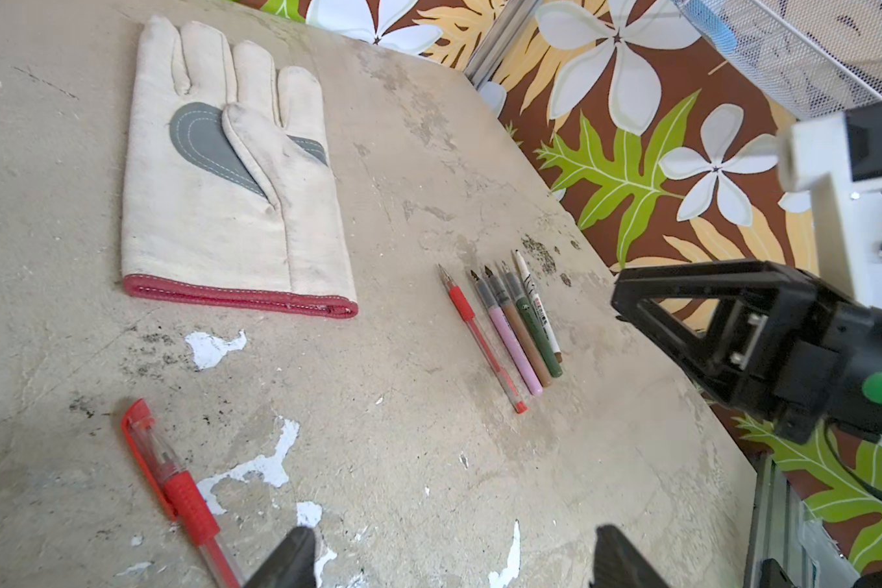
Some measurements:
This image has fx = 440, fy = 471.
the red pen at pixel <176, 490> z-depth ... 7.2 inches.
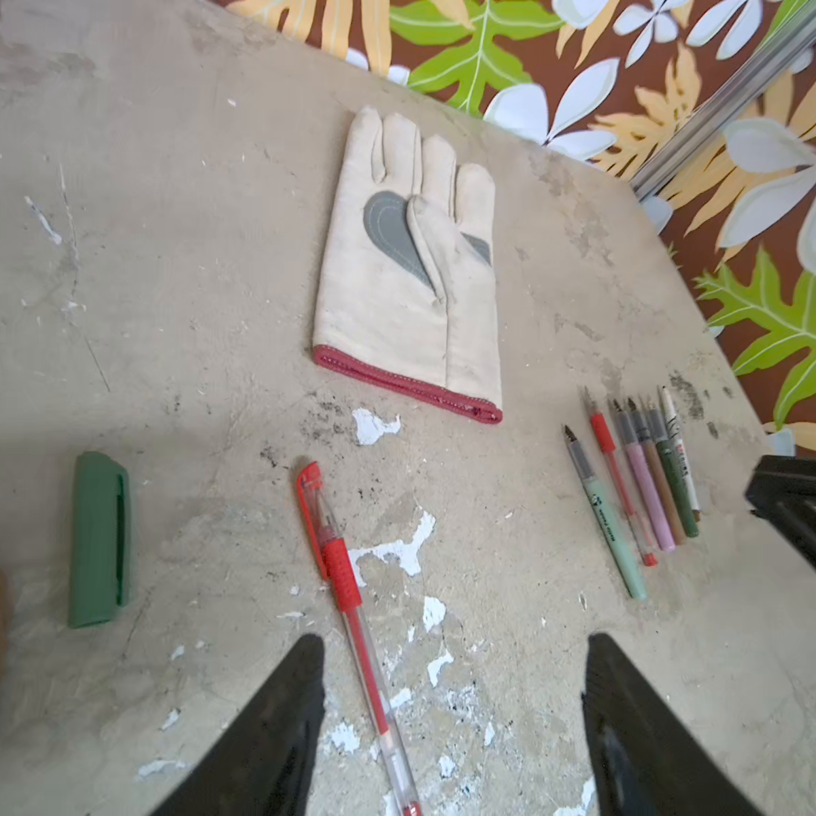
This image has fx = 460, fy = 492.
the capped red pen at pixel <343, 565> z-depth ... 8.1 inches.
